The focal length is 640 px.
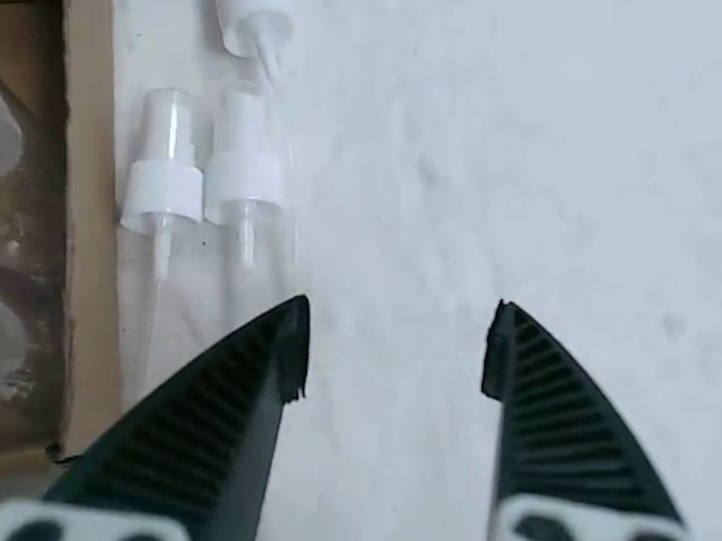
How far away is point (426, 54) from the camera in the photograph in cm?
22.7

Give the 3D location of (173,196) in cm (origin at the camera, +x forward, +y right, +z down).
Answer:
(18.8, -5.6, -2.2)

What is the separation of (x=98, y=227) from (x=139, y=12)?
8.8 centimetres

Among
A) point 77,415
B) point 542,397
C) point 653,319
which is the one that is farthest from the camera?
point 653,319

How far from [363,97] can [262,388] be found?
13.7 cm

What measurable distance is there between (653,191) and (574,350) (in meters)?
0.063

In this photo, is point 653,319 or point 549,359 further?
point 653,319

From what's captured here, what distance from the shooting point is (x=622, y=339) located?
0.207 metres

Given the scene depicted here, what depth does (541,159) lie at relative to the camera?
0.721ft

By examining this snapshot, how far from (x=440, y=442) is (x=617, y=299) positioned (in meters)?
0.074

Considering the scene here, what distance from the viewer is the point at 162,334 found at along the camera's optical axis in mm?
200

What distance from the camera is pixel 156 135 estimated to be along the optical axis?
19.2 cm

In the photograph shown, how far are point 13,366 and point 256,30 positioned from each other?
12.9cm

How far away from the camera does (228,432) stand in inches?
3.94

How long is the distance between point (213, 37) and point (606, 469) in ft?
0.631

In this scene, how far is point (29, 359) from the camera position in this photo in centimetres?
18.8

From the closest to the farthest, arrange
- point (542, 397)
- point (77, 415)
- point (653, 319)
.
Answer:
point (542, 397) → point (77, 415) → point (653, 319)

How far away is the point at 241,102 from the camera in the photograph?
0.201m

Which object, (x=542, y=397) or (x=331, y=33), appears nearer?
(x=542, y=397)

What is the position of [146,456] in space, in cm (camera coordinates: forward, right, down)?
(9.2, -3.1, 2.7)

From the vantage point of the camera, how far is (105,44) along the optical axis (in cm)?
20.3

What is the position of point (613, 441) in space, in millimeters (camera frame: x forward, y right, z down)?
(93, 36, 24)

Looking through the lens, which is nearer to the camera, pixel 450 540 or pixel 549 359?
pixel 549 359
